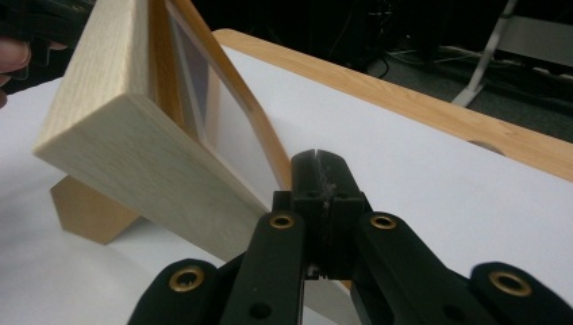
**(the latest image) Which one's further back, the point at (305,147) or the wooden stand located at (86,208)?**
The point at (305,147)

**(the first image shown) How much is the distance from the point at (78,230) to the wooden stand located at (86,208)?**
0.027m

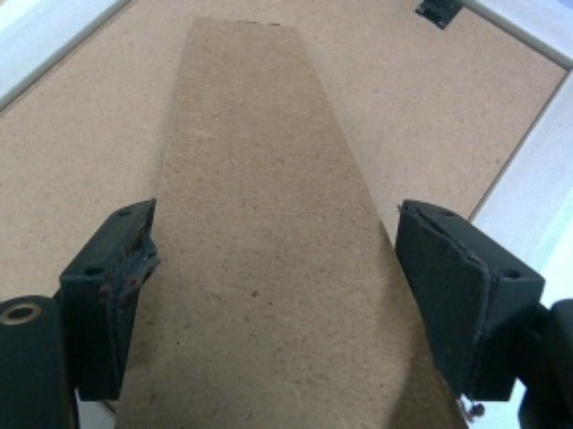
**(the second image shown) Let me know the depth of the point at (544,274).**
0.166m

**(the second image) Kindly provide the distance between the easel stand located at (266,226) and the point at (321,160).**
0.025m

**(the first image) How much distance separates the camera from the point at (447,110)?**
0.402m

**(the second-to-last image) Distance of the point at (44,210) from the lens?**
0.268m

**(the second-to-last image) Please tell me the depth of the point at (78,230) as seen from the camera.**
0.244m

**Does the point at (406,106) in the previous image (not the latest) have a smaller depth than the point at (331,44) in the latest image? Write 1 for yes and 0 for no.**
0

